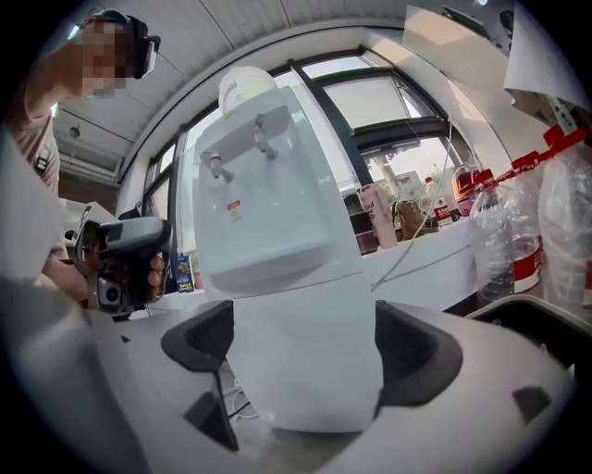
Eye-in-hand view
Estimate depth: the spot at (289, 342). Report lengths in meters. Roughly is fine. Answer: Approximately 0.21m.
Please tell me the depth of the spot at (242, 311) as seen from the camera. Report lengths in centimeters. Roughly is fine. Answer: 22cm from the camera.
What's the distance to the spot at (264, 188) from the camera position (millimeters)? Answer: That's 256mm.
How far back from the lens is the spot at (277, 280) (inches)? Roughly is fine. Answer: 8in from the camera.
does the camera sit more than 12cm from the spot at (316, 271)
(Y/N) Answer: Y
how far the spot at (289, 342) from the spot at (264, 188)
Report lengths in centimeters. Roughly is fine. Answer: Somewhere around 28cm.
